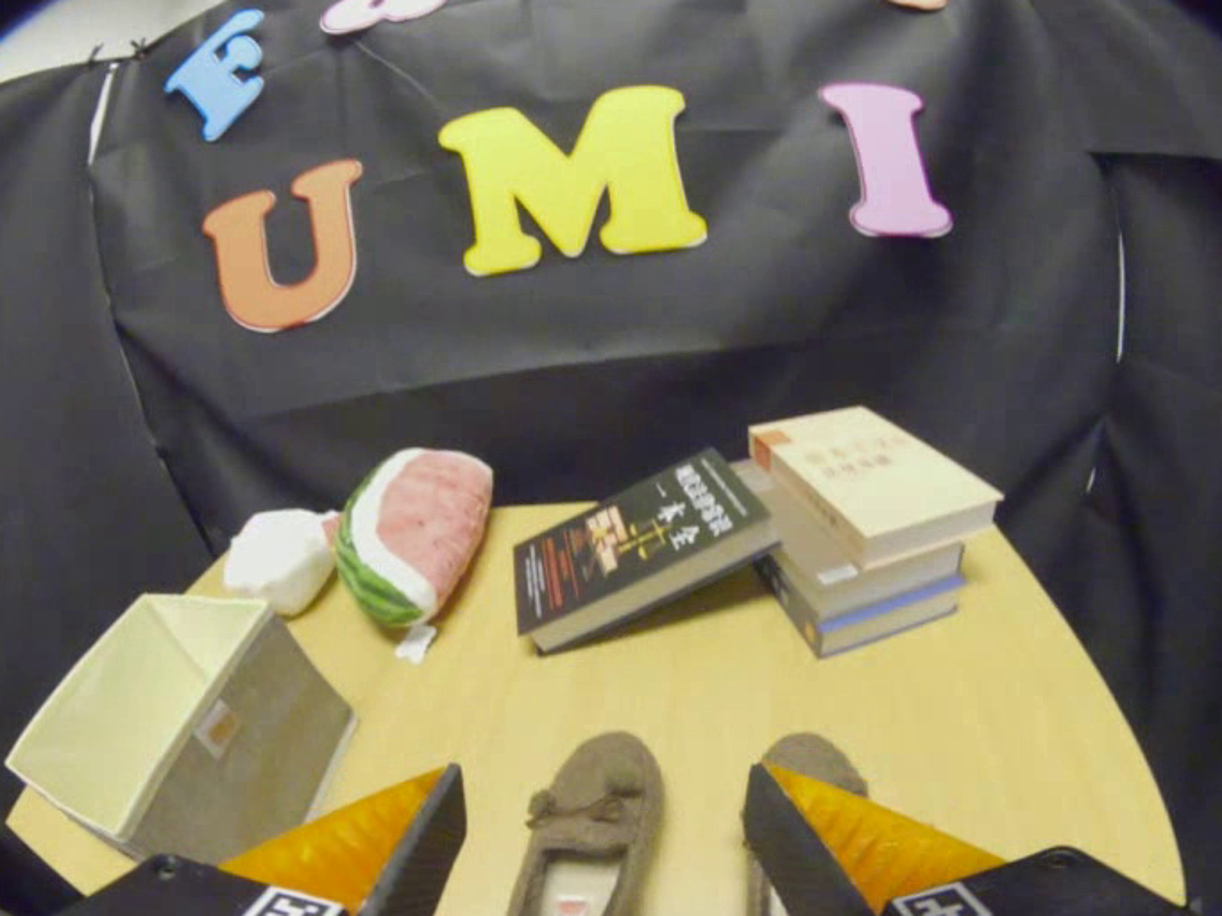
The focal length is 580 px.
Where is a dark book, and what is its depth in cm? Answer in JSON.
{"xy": [641, 546], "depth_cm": 54.9}
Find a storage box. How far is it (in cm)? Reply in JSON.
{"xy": [186, 725], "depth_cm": 27.5}
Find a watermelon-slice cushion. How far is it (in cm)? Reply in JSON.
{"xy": [415, 532], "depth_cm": 58.9}
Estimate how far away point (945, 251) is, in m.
0.68
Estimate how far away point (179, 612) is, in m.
0.42
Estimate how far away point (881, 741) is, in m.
0.38
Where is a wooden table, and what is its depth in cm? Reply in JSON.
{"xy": [999, 709], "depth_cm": 37.2}
